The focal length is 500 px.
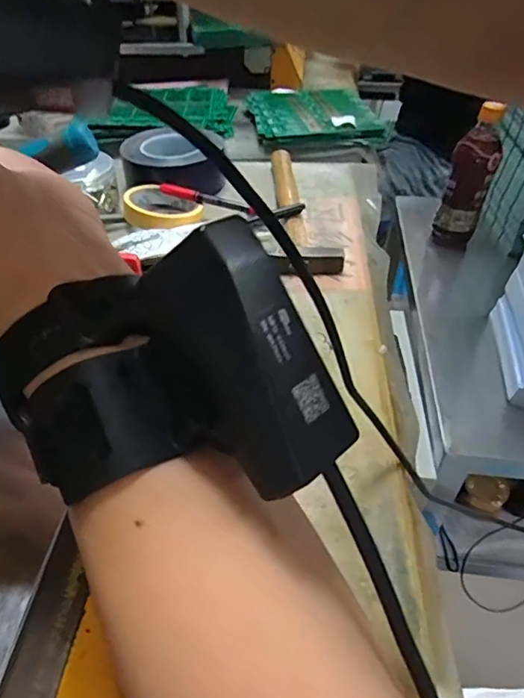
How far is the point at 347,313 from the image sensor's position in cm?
48.1

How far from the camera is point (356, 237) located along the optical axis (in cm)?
59.5

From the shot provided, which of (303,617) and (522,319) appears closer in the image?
(303,617)

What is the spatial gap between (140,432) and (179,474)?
0.053 feet

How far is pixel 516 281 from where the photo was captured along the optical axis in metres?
0.628

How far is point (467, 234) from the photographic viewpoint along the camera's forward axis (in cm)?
80.1

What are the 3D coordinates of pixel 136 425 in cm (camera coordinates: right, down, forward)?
(-3.6, 2.2, 14.0)

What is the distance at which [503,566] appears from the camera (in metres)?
0.626

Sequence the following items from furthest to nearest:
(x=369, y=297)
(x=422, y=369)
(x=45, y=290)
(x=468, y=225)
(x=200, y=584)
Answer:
(x=468, y=225) > (x=422, y=369) > (x=369, y=297) > (x=45, y=290) > (x=200, y=584)

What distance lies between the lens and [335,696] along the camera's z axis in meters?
0.113

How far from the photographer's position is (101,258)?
177 mm

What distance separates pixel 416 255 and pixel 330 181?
18.4 centimetres

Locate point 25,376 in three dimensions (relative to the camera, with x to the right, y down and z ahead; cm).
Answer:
(-7.7, 0.9, 15.8)

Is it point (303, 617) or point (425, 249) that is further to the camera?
point (425, 249)

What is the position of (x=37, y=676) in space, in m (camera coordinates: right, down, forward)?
(-0.077, 0.113, 0.158)

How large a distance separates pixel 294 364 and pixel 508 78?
11.1 centimetres

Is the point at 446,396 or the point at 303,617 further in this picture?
the point at 446,396

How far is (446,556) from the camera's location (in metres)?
0.630

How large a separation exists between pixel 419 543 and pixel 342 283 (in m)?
0.281

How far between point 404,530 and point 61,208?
25.9 cm

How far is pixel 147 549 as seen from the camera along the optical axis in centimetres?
12.6

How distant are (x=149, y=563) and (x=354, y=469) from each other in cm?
23.4

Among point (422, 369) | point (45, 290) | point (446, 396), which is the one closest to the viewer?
point (45, 290)
